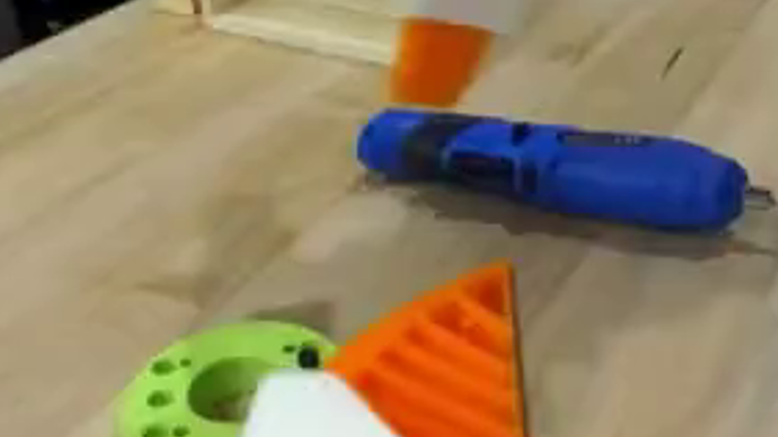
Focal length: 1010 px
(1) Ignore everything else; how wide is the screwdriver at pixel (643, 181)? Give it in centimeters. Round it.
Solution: 4
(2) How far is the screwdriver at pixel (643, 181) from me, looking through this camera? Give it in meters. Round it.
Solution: 0.49
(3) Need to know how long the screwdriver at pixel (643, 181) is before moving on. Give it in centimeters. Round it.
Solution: 22
